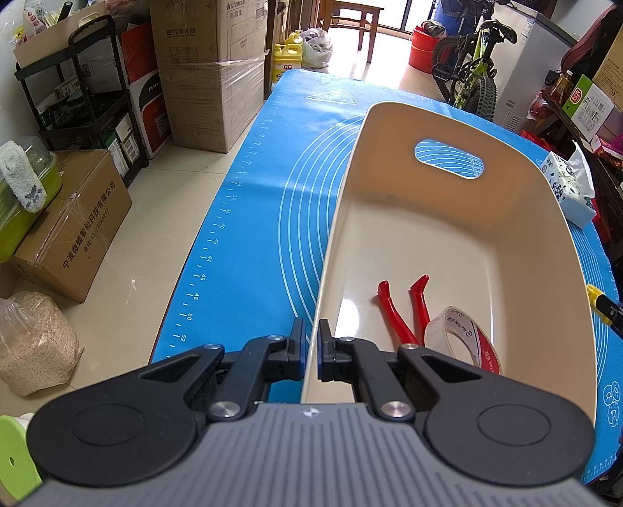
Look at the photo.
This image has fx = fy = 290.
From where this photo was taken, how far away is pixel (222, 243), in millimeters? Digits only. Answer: 275
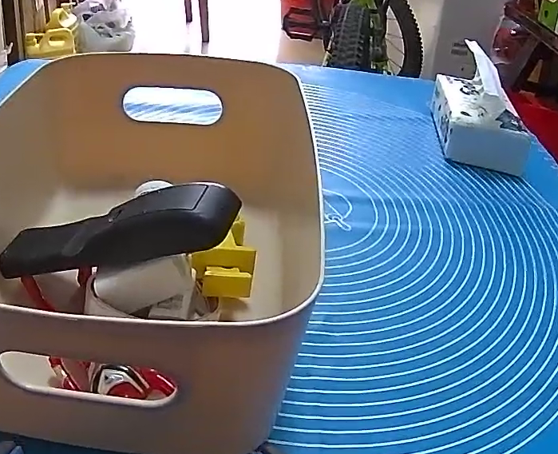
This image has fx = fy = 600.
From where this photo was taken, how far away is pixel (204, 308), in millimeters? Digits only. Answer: 358
